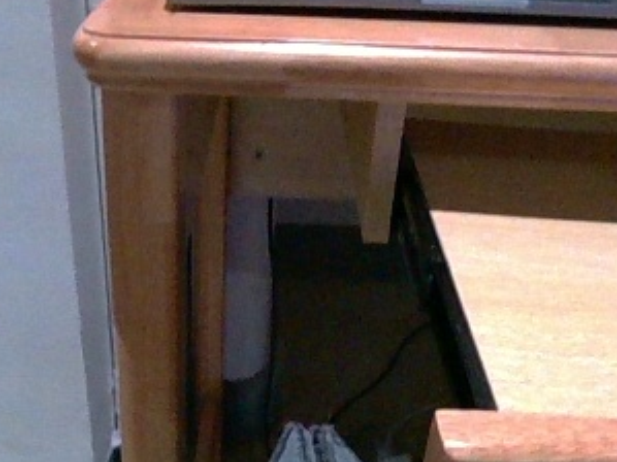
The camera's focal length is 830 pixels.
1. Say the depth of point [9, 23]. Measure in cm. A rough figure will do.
66 cm.
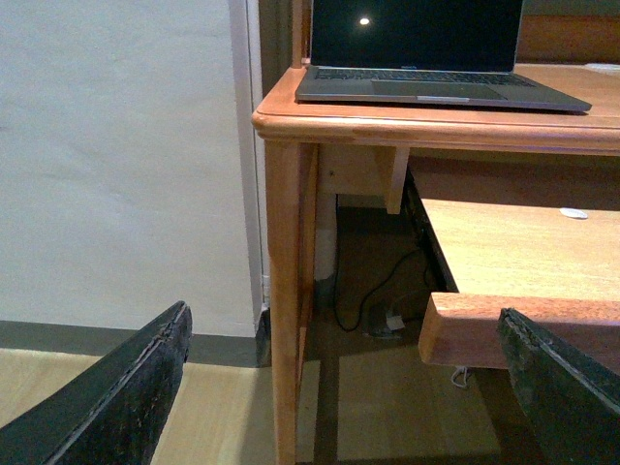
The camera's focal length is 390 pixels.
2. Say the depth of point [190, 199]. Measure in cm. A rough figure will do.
75 cm.
